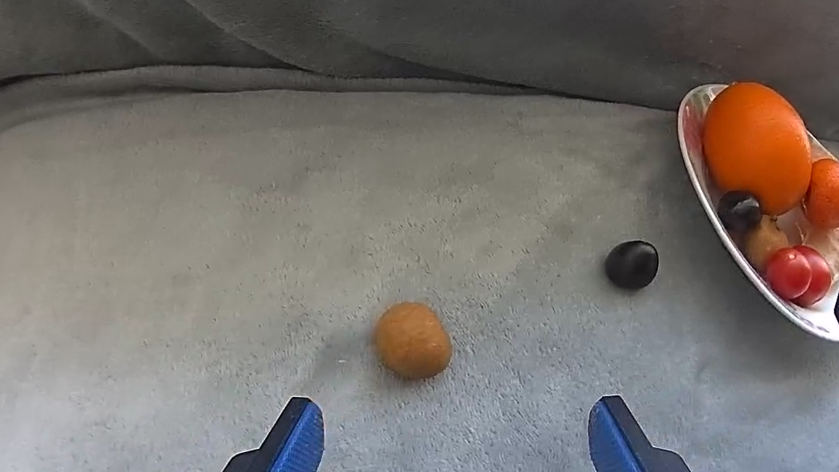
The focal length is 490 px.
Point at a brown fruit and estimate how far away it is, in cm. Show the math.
Pixel: (412, 343)
Opposite edges: (391, 307), (430, 376)
Size in the image = sqrt((430 - 391)^2 + (376 - 307)^2) = 79 px
True size ≈ 2.8 cm
Depth = focal length * true size / size in the image = 490 * 2.8 / 79 = 17.4 cm
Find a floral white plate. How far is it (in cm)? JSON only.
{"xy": [820, 317], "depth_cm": 21.3}
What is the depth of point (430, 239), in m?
0.204
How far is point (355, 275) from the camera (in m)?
0.189
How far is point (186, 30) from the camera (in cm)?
18.5
